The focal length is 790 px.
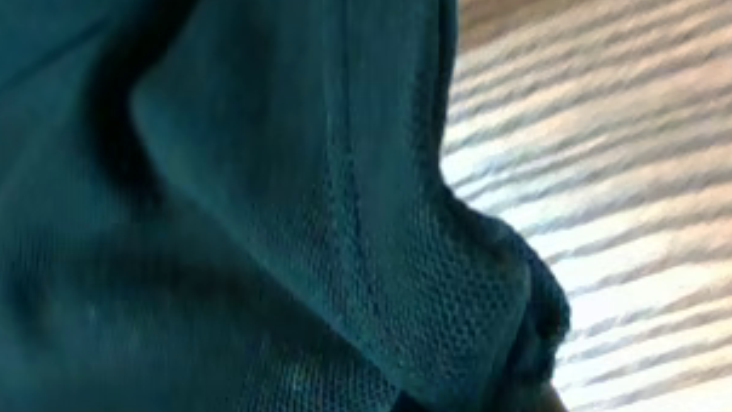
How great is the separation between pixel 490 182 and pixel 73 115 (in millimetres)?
95

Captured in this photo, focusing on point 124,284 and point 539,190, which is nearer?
point 539,190

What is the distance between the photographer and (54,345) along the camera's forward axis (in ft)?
0.67

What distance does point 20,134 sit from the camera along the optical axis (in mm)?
193

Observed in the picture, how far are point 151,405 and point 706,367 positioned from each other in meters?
0.12

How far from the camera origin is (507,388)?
84 mm

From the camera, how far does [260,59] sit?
15.5cm

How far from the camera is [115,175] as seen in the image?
184 millimetres

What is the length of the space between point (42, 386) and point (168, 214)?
6.2cm

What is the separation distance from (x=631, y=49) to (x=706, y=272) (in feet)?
0.17

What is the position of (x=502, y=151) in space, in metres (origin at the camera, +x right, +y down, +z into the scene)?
(0.029, -0.011, 0.162)

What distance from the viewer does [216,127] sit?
16.2 centimetres

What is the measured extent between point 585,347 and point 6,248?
139 millimetres

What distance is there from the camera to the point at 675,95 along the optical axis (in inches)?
5.66

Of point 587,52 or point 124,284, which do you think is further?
point 124,284

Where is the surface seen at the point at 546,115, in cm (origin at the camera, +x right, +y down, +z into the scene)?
(3.7, -1.8, 15.5)

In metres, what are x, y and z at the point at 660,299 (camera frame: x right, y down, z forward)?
(0.064, 0.020, 0.166)

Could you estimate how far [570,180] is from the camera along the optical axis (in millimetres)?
160

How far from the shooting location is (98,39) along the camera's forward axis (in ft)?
0.58
